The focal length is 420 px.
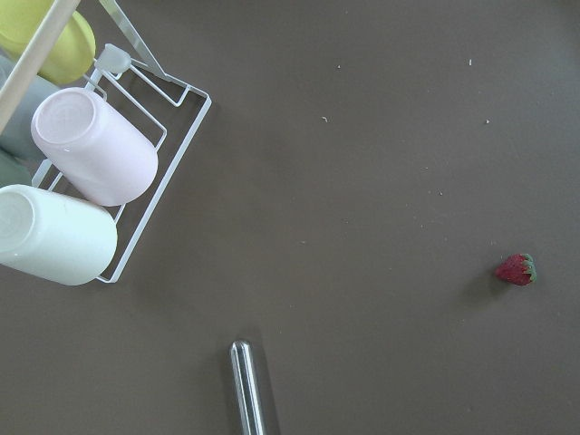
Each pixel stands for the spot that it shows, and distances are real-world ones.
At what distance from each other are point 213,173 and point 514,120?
1.099ft

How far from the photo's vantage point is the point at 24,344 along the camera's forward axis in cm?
44.4

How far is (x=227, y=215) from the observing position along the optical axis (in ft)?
1.50

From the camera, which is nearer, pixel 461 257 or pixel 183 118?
pixel 461 257

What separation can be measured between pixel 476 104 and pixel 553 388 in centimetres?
30.5

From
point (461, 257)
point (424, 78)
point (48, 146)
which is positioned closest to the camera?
point (48, 146)

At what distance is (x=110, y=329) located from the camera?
443 millimetres

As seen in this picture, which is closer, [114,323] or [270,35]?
[114,323]

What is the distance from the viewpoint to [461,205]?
45.0cm

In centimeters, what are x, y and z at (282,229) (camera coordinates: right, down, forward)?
(-0.9, 1.0, 45.2)

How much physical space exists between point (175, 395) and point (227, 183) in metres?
0.23

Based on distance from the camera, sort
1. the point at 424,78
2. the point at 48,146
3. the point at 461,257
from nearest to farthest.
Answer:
the point at 48,146 → the point at 461,257 → the point at 424,78

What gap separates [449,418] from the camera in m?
0.42

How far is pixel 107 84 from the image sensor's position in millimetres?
479

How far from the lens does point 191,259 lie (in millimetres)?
451

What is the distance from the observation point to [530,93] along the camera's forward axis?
0.47 m

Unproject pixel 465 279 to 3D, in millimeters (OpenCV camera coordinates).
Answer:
(182, 62, 438)

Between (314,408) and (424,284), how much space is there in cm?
16.9

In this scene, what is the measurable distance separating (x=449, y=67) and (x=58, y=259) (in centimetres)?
43.5

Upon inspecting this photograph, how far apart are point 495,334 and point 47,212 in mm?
422

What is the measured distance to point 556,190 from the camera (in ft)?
1.47

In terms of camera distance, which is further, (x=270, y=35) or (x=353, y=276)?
(x=270, y=35)

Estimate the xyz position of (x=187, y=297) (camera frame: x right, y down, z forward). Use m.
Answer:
(-0.109, 0.082, 0.445)
